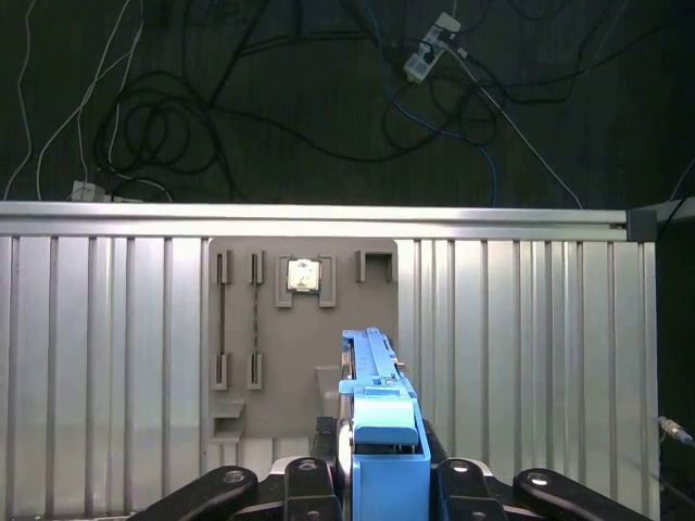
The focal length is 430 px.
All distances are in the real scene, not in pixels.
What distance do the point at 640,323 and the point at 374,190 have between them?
920 mm

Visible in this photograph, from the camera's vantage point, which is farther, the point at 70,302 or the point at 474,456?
the point at 474,456

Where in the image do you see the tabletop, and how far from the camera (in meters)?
(110, 359), 0.460 meters

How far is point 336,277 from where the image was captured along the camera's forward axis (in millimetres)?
470

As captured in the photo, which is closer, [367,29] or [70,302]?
[70,302]

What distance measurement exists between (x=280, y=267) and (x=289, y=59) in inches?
42.62

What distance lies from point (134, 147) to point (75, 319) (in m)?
0.986

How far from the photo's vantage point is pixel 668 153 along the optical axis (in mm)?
1416

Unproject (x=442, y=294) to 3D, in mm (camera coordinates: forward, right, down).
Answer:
(497, 110, 33)

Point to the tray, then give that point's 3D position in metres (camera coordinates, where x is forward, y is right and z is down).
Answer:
[305,327], at (0.470, -0.046, 0.067)

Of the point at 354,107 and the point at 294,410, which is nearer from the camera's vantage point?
the point at 294,410

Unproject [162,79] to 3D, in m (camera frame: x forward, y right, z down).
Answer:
(1.296, -0.563, -0.566)

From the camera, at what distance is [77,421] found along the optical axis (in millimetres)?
456

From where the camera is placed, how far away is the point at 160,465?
0.461m

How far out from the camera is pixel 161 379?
465mm

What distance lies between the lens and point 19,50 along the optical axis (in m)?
1.274

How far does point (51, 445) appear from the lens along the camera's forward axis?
0.453m

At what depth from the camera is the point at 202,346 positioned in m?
0.470

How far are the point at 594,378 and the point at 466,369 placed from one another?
0.158 metres
